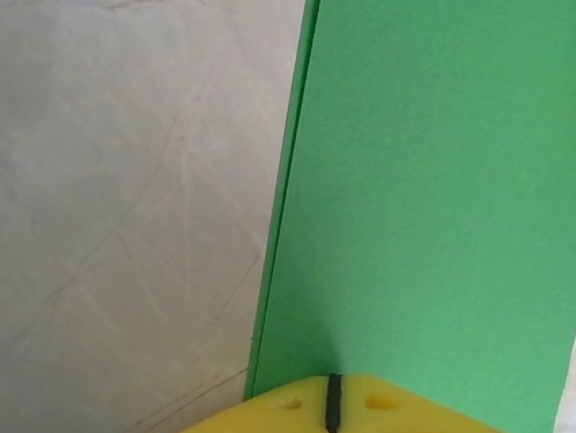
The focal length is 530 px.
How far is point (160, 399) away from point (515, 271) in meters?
0.073

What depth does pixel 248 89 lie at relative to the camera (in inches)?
2.60

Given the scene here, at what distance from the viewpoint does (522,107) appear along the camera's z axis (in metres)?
0.094

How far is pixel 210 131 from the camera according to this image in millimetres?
65

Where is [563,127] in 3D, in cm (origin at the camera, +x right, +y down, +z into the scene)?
(5.5, -1.8, 10.1)

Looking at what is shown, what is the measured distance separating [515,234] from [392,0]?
0.054 m

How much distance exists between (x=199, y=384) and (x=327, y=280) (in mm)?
24

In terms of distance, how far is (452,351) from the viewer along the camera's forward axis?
10.2cm

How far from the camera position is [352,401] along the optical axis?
0.079 metres

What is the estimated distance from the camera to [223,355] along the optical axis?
7.6cm

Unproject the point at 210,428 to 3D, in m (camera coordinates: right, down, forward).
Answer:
(-0.010, 0.028, 0.073)

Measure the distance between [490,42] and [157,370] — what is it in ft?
0.236

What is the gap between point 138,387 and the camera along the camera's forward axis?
0.231ft

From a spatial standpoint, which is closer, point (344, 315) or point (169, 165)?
point (169, 165)

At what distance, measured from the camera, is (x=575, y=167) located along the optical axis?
107 millimetres

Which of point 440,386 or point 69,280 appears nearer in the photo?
point 69,280

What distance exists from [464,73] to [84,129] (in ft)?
0.193

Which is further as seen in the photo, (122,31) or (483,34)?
(483,34)

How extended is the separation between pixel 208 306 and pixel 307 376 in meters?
0.024

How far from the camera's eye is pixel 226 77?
64 millimetres

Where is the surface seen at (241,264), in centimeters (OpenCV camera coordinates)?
(-0.6, 0.6, 7.3)
